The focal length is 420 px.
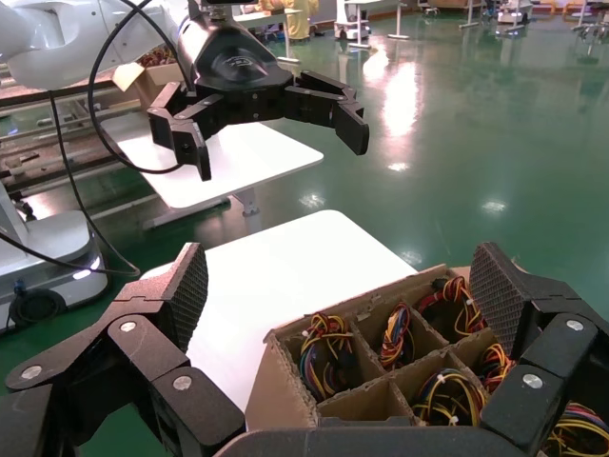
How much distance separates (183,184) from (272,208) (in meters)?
1.115

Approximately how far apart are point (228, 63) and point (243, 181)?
40.76 inches

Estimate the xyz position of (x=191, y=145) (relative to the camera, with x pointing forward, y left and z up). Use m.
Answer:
(0.251, 0.068, 0.050)

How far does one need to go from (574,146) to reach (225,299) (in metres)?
3.032

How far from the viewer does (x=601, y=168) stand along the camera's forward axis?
8.597 ft

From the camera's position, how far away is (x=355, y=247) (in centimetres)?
101.7

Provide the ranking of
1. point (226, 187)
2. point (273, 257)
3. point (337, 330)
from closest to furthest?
point (337, 330)
point (273, 257)
point (226, 187)

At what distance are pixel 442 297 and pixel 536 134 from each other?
3168mm

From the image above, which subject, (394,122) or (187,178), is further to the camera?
(394,122)

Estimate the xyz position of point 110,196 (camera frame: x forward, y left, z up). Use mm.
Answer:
(2613, 1213, 199)

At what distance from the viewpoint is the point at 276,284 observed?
90.7cm

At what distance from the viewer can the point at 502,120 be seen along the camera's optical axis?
3.422 meters

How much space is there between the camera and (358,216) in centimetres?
232.8

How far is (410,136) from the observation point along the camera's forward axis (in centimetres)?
322.7

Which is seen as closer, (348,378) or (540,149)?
(348,378)

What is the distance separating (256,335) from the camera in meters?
0.781

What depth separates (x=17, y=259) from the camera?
5.178 ft

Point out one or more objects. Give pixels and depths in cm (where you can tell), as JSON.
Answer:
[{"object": "cells", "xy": [380, 343]}, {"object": "white tabletop", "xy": [285, 266], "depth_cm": 96.3}]
